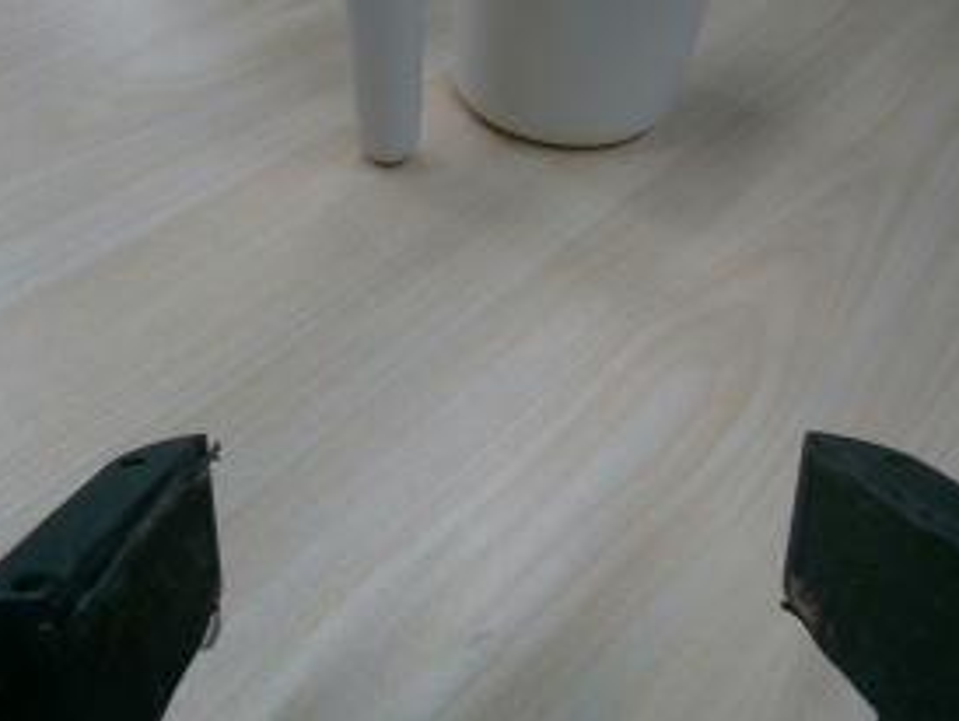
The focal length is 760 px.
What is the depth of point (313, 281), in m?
0.185
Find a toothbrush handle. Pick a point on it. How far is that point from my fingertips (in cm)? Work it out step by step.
Where the fingertips would meet: pixel (509, 470), depth ≈ 11.4 cm
Toothbrush handle: pixel (376, 75), depth ≈ 19.1 cm
Ahead = object depth - fingertip depth = 19.1 - 11.4 = 7.7 cm
Right of the fingertips ≈ -2.7 cm
Down from the fingertips ≈ -9.4 cm
Distance = √(ahead² + right² + down²) = √(7.7² + (-2.7)² + (-9.4)²) = 12.4 cm
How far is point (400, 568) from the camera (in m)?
0.140
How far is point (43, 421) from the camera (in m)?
0.157
